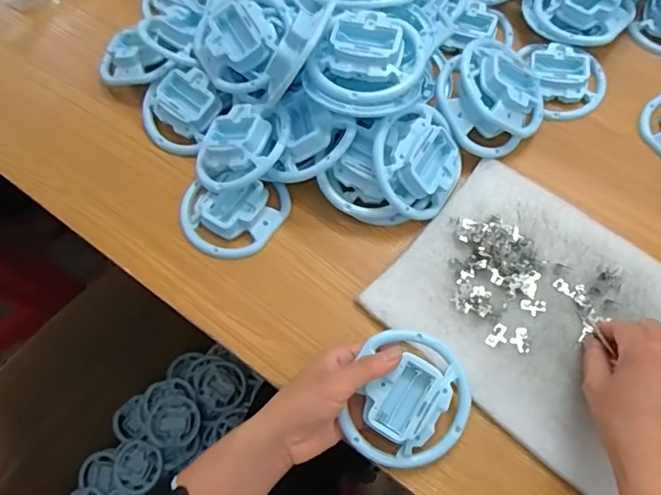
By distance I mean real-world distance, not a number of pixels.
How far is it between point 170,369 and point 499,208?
2.732 ft

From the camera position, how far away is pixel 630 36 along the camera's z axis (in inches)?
22.21

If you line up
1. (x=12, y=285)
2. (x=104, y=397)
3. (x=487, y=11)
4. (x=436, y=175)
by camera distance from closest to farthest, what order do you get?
(x=436, y=175), (x=487, y=11), (x=104, y=397), (x=12, y=285)

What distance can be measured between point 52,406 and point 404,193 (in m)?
0.799

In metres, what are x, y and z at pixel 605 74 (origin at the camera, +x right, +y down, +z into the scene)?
(0.298, -0.185, 0.558)

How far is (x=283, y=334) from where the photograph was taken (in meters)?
0.446

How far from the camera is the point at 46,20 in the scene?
65.0 centimetres

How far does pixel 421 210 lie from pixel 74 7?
49.2 centimetres

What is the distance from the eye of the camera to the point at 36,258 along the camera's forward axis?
1.231 metres

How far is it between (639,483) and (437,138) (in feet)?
1.045

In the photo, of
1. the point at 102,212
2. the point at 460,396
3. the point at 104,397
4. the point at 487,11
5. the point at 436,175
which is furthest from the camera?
the point at 104,397

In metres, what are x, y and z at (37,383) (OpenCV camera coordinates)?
(-0.494, 0.234, 0.885)

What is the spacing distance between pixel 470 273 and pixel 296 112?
0.722 ft

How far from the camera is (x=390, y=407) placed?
37.9 centimetres

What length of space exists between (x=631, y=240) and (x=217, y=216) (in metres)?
0.381

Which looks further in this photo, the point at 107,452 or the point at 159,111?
the point at 107,452

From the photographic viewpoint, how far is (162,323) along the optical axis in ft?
3.391

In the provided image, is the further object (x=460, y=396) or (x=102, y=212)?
(x=102, y=212)

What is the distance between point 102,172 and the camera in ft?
1.806

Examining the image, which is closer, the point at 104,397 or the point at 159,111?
the point at 159,111

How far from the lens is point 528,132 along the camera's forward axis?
514mm

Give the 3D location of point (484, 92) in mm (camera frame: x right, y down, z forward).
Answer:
(146, -144, 490)

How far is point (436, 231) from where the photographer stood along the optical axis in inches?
18.67
